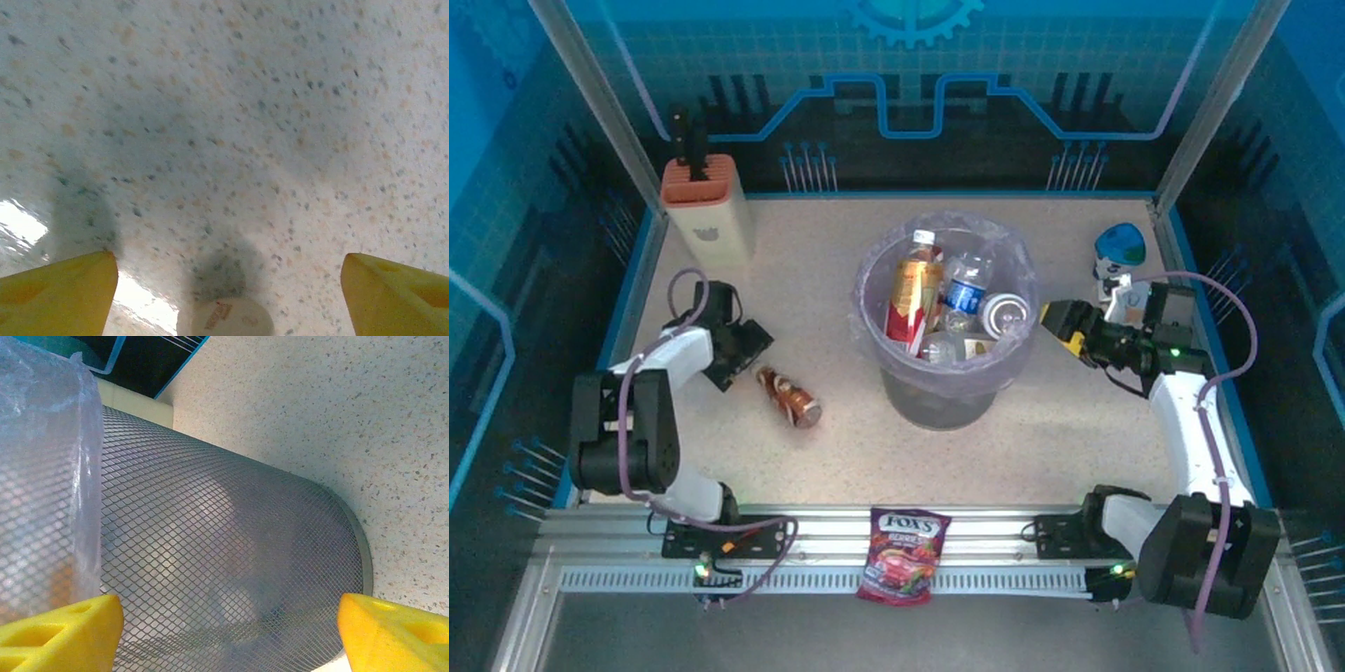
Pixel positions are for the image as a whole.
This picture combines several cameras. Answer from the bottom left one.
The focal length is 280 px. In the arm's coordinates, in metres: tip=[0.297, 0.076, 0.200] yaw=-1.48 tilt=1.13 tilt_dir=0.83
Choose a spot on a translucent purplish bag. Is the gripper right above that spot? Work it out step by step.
Translucent purplish bag: at (42, 462)
Going straight down, the gripper lands at: (444, 592)
Gap right in the picture ~ -0.039 m
Gap up in the picture ~ 0.054 m
Picture right, in the arm's axes = (cos(yaw), sin(yaw)) = (cos(-1.48), sin(-1.48)) = (0.091, -0.996)
Picture up, in the arm's axes = (-sin(yaw), cos(yaw)) = (0.996, 0.091)
Move = gap right * picture right + gap up * picture up = -0.039 * (0.091, -0.996) + 0.054 * (0.996, 0.091) = (0.050, 0.044) m
Target = tip + move = (0.297, 0.076) + (0.050, 0.044) = (0.347, 0.120) m
Length of the move = sqrt(0.050**2 + 0.044**2) = 0.067 m
Lined up (within 0.02 m)? 0.067 >= 0.02, so no
